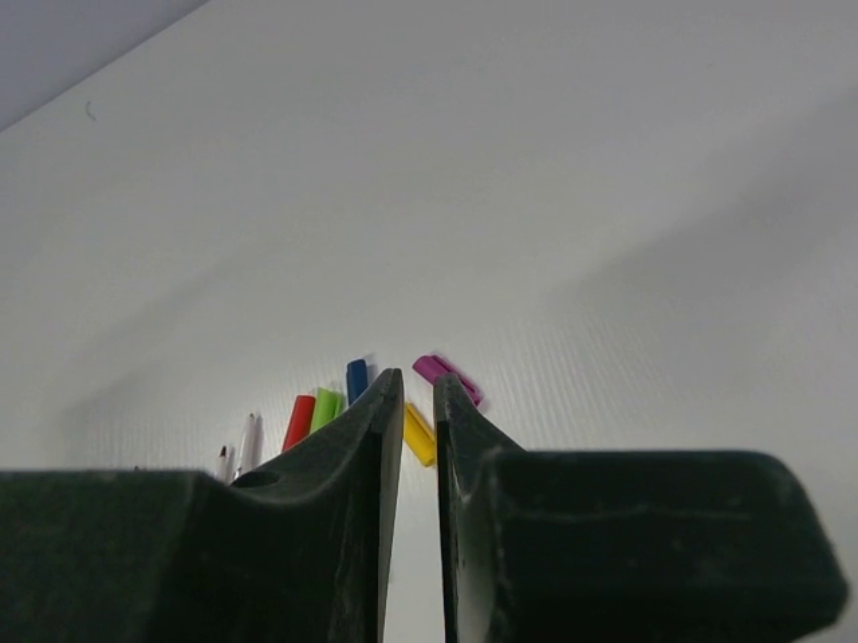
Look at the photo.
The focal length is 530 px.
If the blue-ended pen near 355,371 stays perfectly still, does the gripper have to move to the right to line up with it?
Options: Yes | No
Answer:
No
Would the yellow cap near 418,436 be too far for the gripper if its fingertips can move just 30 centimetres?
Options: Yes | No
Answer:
No
